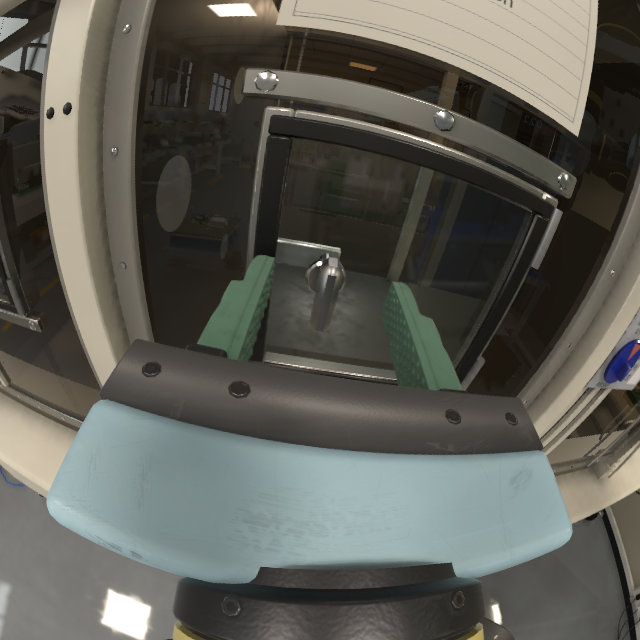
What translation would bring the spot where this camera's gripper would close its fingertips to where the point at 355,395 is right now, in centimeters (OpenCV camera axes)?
(0.2, 3.5, -8.7)

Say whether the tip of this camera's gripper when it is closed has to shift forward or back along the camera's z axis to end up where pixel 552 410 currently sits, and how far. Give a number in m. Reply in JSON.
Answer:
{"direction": "forward", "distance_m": 0.069}

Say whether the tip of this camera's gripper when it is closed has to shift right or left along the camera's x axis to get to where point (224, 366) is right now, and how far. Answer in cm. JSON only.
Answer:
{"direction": "left", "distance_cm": 2.7}

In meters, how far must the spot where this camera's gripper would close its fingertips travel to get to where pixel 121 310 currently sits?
0.165

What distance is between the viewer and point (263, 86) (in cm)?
10.5

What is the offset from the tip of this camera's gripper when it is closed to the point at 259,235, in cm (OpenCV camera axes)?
(-3.7, -2.5, -0.7)

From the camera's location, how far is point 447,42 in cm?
8.7

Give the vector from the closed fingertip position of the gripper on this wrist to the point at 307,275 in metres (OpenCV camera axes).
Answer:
(-0.012, -0.006, 0.007)

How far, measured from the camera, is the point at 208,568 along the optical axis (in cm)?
3.0

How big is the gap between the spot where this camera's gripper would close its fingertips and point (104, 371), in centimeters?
20.3

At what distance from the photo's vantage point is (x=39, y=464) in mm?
279

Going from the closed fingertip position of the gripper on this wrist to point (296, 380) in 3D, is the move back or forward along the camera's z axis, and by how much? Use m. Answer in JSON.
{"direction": "back", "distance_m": 0.087}

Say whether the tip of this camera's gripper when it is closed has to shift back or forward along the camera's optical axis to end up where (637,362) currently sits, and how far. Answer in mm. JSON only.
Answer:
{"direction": "forward", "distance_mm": 51}

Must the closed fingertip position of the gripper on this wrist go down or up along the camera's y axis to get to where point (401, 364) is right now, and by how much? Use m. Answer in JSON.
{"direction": "down", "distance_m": 0.036}

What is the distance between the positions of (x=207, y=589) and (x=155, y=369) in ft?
0.149

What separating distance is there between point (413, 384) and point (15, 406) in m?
0.676

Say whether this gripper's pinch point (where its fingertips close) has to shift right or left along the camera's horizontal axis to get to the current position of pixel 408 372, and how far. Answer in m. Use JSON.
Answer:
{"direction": "right", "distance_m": 0.028}

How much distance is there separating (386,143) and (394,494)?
0.133 m

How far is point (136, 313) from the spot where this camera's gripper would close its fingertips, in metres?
0.143

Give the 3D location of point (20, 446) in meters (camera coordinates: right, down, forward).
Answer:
(-0.516, 0.218, 0.282)
